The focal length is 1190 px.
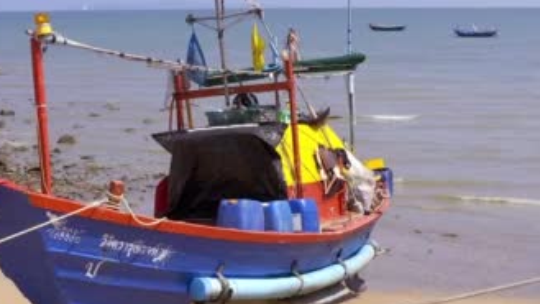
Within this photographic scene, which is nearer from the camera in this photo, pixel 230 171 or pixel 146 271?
pixel 146 271

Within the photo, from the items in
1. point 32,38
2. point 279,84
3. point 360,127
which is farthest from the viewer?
point 360,127

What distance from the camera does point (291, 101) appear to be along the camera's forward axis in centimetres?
1128

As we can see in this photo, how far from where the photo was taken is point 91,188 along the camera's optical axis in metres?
19.9

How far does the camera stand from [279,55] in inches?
484

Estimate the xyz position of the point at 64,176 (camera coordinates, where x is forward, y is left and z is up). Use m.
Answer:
(21.02, 3.63, -0.44)

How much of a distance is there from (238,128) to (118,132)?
18288 mm

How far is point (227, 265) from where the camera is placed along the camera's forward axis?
9.88 meters

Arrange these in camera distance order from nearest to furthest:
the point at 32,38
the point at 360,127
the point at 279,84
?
1. the point at 32,38
2. the point at 279,84
3. the point at 360,127

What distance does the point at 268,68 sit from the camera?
1282cm

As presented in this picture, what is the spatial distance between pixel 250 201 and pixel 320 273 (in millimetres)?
1082

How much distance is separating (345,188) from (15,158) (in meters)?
12.2

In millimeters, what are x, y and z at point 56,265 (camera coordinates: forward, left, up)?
(8877, 1592, -845)

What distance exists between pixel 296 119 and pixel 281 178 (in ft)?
2.00

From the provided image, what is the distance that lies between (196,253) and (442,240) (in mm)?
7481

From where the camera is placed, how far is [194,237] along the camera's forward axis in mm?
9525

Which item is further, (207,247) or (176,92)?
(176,92)

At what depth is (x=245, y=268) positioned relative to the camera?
10083mm

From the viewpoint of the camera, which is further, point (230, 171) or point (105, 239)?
point (230, 171)

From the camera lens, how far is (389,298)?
13.1m

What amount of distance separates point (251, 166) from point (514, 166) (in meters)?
12.9

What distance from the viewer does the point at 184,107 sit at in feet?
43.4

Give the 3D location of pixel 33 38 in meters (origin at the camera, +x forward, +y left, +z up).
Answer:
(9.08, 1.81, 0.87)
